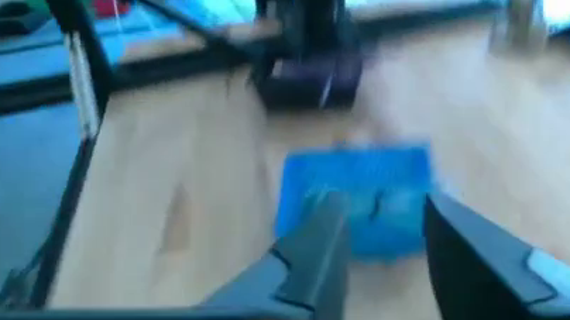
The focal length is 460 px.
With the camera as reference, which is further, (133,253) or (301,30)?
(301,30)

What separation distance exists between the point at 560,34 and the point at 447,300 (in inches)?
30.52

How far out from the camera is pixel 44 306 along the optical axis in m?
0.487

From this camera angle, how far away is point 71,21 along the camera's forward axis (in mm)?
700

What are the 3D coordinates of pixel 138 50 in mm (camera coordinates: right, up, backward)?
(-264, 204, -870)

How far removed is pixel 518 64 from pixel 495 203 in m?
0.302

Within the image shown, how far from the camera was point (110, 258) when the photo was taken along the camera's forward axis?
52.1cm

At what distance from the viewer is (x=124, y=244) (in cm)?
53.1

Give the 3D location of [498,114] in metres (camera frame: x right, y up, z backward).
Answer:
(0.288, 0.060, -0.581)

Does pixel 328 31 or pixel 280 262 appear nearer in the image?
pixel 280 262

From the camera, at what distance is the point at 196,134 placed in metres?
0.664

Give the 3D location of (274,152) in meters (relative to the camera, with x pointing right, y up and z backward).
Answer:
(-0.011, 0.010, -0.602)

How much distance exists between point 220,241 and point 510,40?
1.784ft

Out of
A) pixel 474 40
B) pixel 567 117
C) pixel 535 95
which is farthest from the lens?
pixel 474 40

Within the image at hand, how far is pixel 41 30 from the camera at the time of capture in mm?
3353

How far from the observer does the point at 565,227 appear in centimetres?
43.3

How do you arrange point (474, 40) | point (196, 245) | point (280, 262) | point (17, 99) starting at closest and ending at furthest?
point (280, 262), point (196, 245), point (474, 40), point (17, 99)

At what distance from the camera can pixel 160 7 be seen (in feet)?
2.321

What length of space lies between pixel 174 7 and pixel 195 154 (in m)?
0.251

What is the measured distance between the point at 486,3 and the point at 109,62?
2.189 ft

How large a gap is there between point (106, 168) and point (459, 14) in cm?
63.3

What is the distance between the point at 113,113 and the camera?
0.744 m

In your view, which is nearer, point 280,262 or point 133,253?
point 280,262
